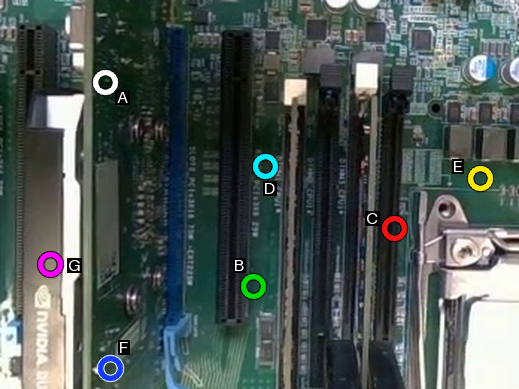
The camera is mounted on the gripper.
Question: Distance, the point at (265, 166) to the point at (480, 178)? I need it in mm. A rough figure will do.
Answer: 70 millimeters.

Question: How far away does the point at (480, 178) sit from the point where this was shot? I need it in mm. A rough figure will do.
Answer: 183 millimeters.

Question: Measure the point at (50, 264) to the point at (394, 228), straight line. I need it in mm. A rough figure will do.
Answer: 105 millimeters.

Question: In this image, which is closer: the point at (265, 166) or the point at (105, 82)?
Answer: The point at (105, 82).

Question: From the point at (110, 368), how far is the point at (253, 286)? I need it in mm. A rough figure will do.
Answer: 65 millimeters.

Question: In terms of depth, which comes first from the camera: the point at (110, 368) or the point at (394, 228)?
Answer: The point at (110, 368).

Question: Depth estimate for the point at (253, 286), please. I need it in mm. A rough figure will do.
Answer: 191 millimeters.

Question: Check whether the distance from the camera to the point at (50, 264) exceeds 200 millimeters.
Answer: No.

